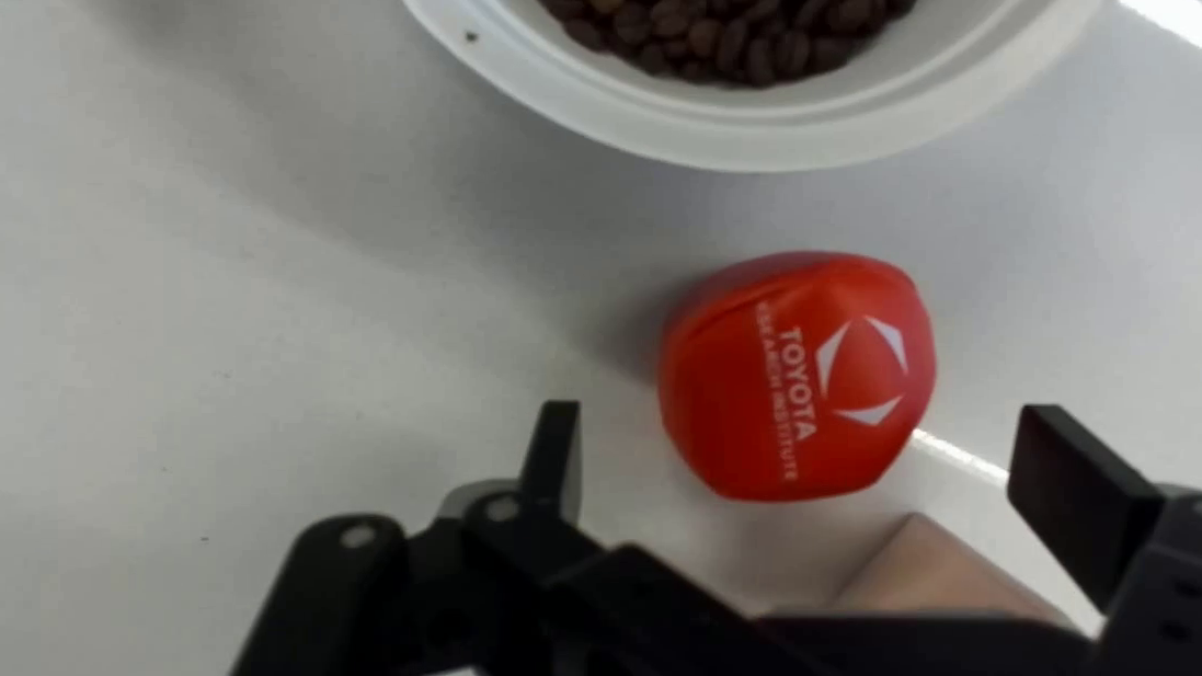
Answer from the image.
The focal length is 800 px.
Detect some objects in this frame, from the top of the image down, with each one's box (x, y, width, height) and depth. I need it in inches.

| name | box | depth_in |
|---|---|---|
| coffee bean | [613, 3, 38, 43] | 6.7 |
| coffee bean | [687, 19, 36, 40] | 6.6 |
| coffee bean | [716, 19, 32, 54] | 6.6 |
| coffee bean | [563, 19, 41, 32] | 6.7 |
| coffee bean | [774, 30, 37, 49] | 6.6 |
| coffee bean | [745, 37, 32, 51] | 6.6 |
| coffee bean | [811, 37, 41, 36] | 6.6 |
| coffee bean | [637, 43, 32, 33] | 6.7 |
| red ball | [659, 252, 277, 249] | 5.9 |

